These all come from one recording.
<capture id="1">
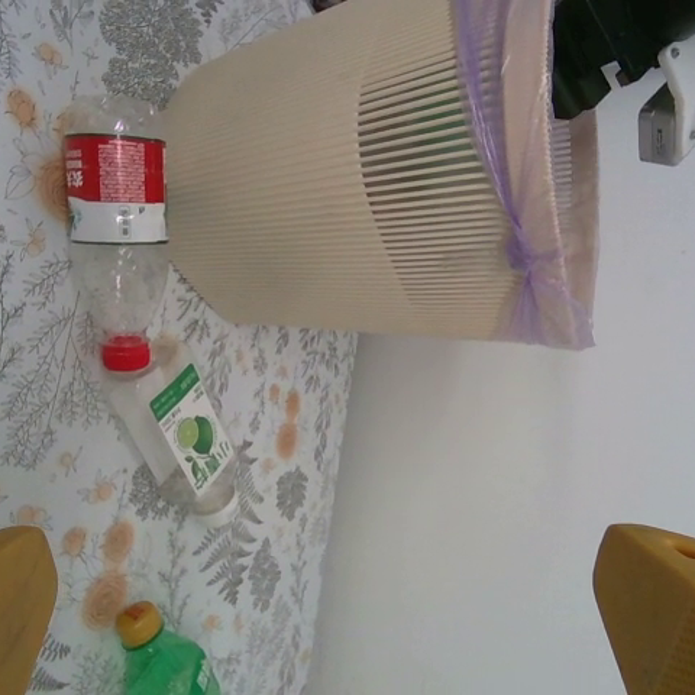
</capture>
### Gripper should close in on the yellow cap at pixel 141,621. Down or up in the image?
Down.

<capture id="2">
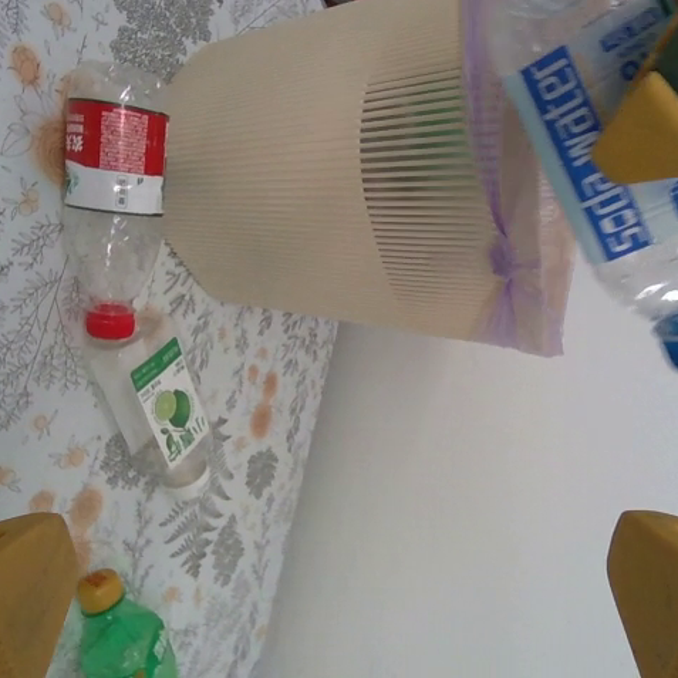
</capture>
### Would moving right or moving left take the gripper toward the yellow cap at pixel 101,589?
Left.

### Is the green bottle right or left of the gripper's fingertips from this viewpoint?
Left.

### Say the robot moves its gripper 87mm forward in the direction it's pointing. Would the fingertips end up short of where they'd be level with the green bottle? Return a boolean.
True

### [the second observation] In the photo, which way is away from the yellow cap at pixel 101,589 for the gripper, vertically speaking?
Up.

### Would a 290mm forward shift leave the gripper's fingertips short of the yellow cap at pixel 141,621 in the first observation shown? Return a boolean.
False

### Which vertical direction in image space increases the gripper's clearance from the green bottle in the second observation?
Up.

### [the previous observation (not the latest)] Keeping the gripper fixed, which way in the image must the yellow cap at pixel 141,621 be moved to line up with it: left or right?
Right.

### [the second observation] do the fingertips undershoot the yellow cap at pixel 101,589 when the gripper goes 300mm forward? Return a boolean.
False

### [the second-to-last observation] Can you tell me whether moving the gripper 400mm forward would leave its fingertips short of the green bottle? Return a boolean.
False

